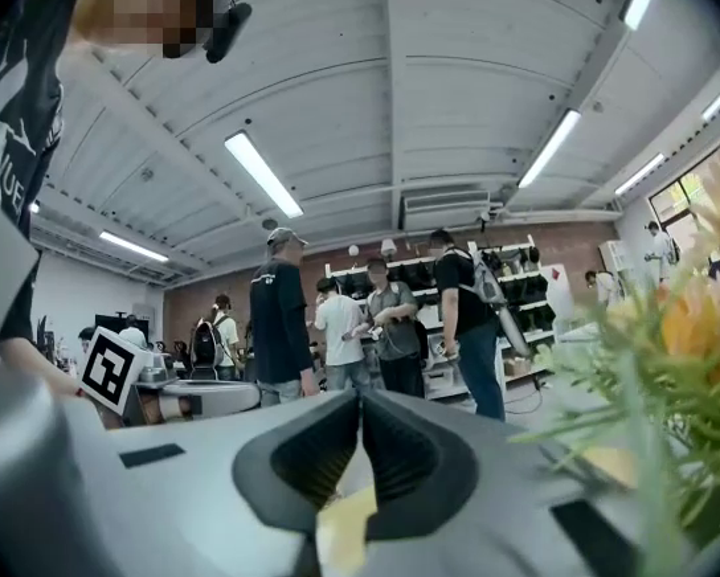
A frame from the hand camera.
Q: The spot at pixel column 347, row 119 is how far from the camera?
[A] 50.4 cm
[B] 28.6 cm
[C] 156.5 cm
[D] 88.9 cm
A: C
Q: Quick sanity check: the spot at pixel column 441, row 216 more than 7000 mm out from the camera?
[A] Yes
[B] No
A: B
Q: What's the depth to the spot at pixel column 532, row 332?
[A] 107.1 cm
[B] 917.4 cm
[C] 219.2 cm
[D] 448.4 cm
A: C
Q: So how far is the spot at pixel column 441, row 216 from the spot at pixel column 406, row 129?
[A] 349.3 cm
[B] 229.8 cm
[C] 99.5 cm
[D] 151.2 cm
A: D
